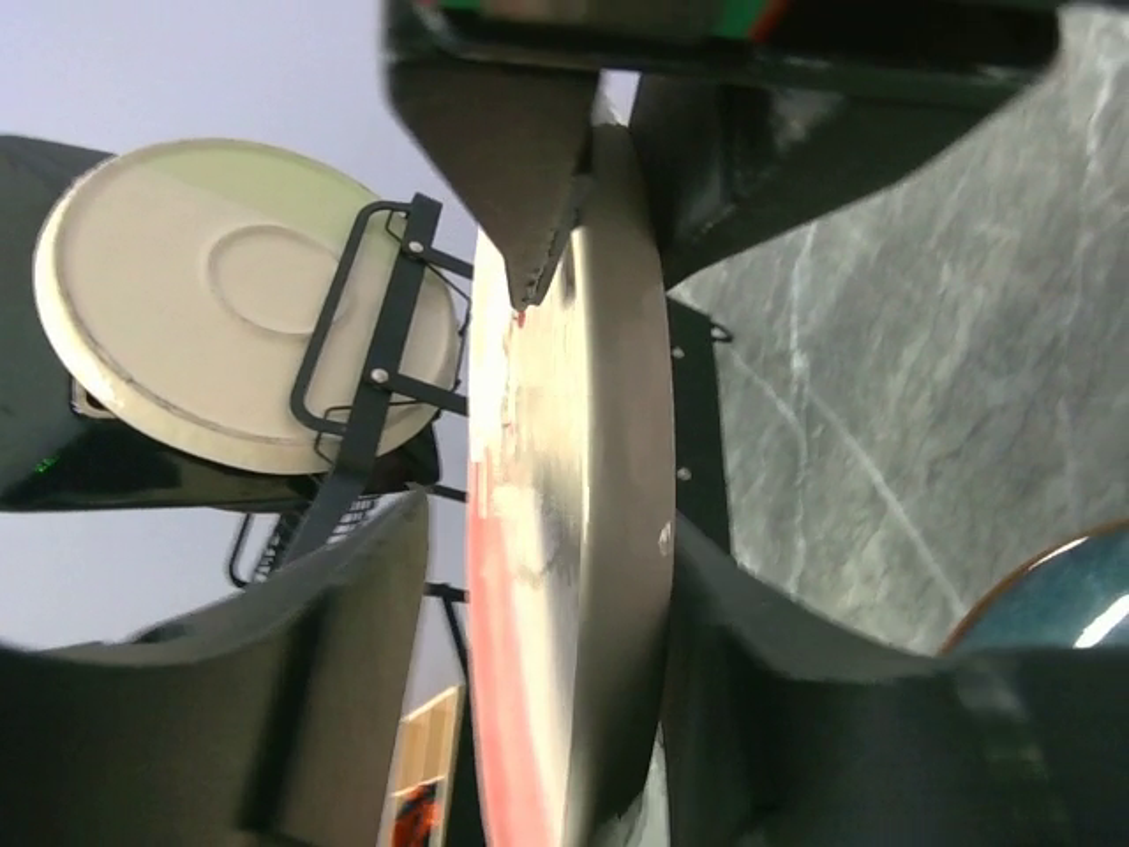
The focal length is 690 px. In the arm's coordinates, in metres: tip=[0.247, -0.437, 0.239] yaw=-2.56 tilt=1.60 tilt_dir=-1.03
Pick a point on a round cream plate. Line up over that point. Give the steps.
Round cream plate: at (186, 260)
Spot straight below the gripper: (1107, 712)
Offset right in the picture ≈ -0.154 m
Offset up in the picture ≈ 0.198 m
Picture right, in the arm's axes = (cos(yaw), sin(yaw)) = (cos(-2.56), sin(-2.56)) = (-0.836, -0.549)
Picture up, in the arm's axes = (-sin(yaw), cos(yaw)) = (0.549, -0.836)
Move = offset right × picture right + offset up × picture up = -0.154 × (-0.836, -0.549) + 0.198 × (0.549, -0.836) = (0.237, -0.081) m
New position = tip + move = (0.247, -0.437) + (0.237, -0.081) = (0.484, -0.518) m
Distance to move = √(0.237² + (-0.081)²) = 0.250 m
Lined up to begin with (within 0.02 m)? 0.250 ≥ 0.02, so no
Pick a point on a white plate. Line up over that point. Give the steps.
White plate: at (570, 503)
Spot straight below the gripper: (1107, 712)
Offset right in the picture ≈ 0.039 m, after correcting for the viewing angle (in raw pixels, the point is left of the landing spot)
Offset up in the picture ≈ -0.028 m, after correcting for the viewing angle (in raw pixels, the point is above the landing spot)
Picture right, in the arm's axes = (cos(yaw), sin(yaw)) = (cos(-2.56), sin(-2.56)) = (-0.836, -0.549)
Picture up, in the arm's axes = (-sin(yaw), cos(yaw)) = (0.549, -0.836)
Move = offset right × picture right + offset up × picture up = 0.039 × (-0.836, -0.549) + (-0.028) × (0.549, -0.836) = (-0.048, 0.002) m
New position = tip + move = (0.247, -0.437) + (-0.048, 0.002) = (0.199, -0.435) m
Distance to move = √((-0.048)² + 0.002²) = 0.048 m
Lined up to begin with (within 0.02 m)? 0.048 ≥ 0.02, so no
